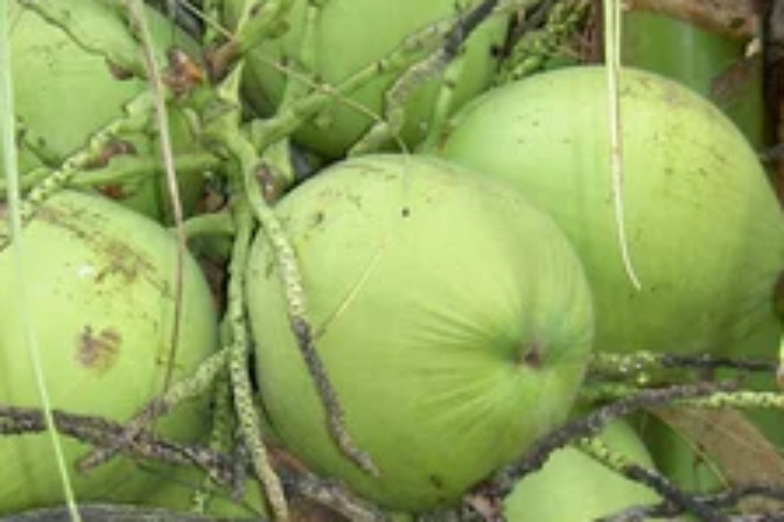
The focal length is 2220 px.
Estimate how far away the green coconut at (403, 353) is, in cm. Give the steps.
Opposite edges: (414, 155), (414, 515)
Actual size: about 16.1 cm
Size in pixels = 515 - 155 = 360 px
Depth = focal length * actual size / size in pixels = 2220 * 16.1 / 360 = 99.3 cm
